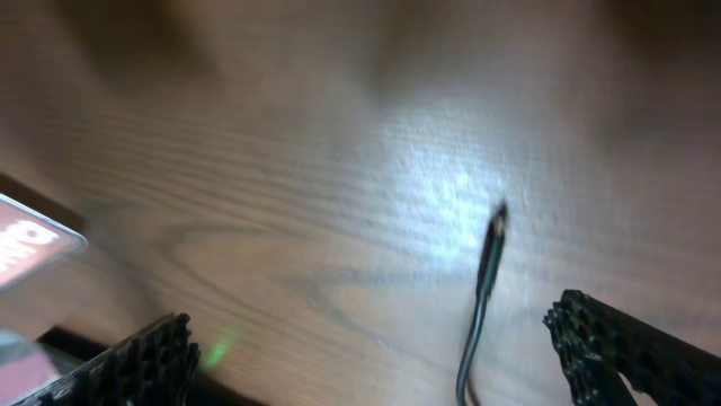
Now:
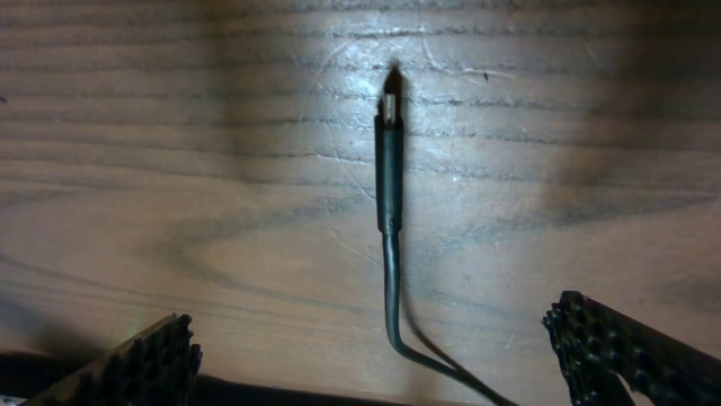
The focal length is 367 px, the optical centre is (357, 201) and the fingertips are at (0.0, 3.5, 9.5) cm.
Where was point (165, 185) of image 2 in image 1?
[334, 240]
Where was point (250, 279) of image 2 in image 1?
[359, 320]
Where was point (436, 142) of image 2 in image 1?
[519, 253]
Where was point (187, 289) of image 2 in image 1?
[303, 318]
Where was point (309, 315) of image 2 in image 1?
[389, 360]
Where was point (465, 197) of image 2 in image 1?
[531, 289]
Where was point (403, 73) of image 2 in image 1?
[509, 212]
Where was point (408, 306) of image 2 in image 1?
[470, 367]
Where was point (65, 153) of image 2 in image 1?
[280, 208]
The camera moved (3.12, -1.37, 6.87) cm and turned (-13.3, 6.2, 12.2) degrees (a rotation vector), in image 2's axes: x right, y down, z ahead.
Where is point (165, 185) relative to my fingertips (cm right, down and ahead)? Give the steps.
In image 1: (334, 240)
Lens distortion: small
Without the rotation = (334, 240) rotated by (13.3, -6.2, -12.2) degrees = (294, 163)
Shift in x = 294 - 165 = 129 px
Pixels from centre = 294 - 357 = -63 px
Depth = (focal length × move right - pixels from centre × move ahead) / shift = (367 × 3.12 - (-63) × 6.87) / 129 = (1145.04 - (-432.81)) / 129 = 1577.85 / 129 = 12.2 cm
Right of the camera = (x - centre x) × depth / focal length = (165 - 357) × 12.2 / 367 = -6.4 cm
Down from the camera = (y - centre y) × depth / focal length = (185 - 201) × 12.2 / 367 = -0.5 cm
From the fingertips = (right, down, depth) - fingertips = (-6.4, -0.5, 12.2) - (0.0, 3.5, 9.5) = (-6.4, -4.0, 2.7) cm
If I closed now, would that point be between the fingertips? no
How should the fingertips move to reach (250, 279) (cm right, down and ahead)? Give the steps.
In image 1: (359, 320)
Lens distortion: small
Without the rotation = (359, 320) rotated by (13.3, -6.2, -12.2) degrees = (335, 233)
Shift in x = 335 - 250 = 85 px
Pixels from centre = 335 - 357 = -22 px
Depth = (focal length × move right - pixels from centre × move ahead) / shift = (367 × 3.12 - (-22) × 6.87) / 85 = (1145.04 - (-151.14)) / 85 = 1296.18 / 85 = 15.2 cm
Right of the camera = (x - centre x) × depth / focal length = (250 - 357) × 15.2 / 367 = -4.4 cm
Down from the camera = (y - centre y) × depth / focal length = (279 - 201) × 15.2 / 367 = 3.2 cm
From the fingertips = (right, down, depth) - fingertips = (-4.4, 3.2, 15.2) - (0.0, 3.5, 9.5) = (-4.4, -0.3, 5.7) cm
If I closed now, would that point be between the fingertips? no
